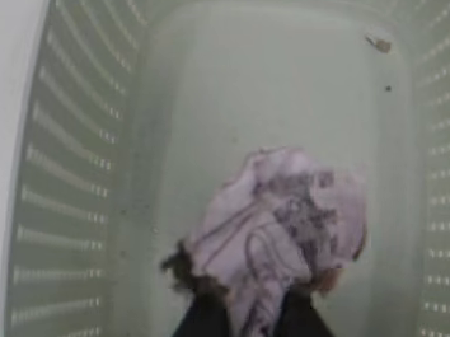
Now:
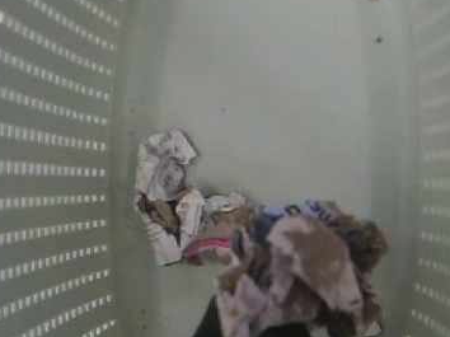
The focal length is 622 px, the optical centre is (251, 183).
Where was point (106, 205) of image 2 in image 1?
[104, 227]
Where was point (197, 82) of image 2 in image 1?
[209, 111]
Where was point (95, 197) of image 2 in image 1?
[96, 217]
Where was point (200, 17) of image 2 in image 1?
[217, 50]
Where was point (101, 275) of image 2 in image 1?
[93, 303]
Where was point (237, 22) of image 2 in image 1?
[253, 58]
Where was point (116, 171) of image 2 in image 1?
[118, 193]
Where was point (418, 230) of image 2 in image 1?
[424, 274]
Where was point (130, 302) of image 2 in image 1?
[119, 335]
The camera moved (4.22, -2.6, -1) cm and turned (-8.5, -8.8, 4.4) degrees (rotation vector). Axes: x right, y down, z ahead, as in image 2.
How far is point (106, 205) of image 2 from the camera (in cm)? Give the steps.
Match in image 1: (104, 227)
Lens distortion: small
With the camera's turn undone = (104, 227) rotated by (8.5, 8.8, -4.4) degrees = (202, 142)
Disparity in x = 202 − 106 = 96 px
Pixels from centre = 202 − 251 = -49 px
Depth = (focal length × move right − pixels from centre × move ahead) / disparity = (622 × 4.22 − (-49) × (-1)) / 96 = (2624.84 − 49) / 96 = 2575.84 / 96 = 26.8 cm
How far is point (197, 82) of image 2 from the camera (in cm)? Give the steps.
Match in image 1: (209, 111)
Lens distortion: small
With the camera's turn undone = (209, 111) rotated by (8.5, 8.8, -4.4) degrees = (296, 15)
Disparity in x = 296 − 197 = 99 px
Pixels from centre = 296 − 251 = 45 px
Depth = (focal length × move right − pixels from centre × move ahead) / disparity = (622 × 4.22 − 45 × (-1)) / 99 = (2624.84 − (-45)) / 99 = 2669.84 / 99 = 27.0 cm
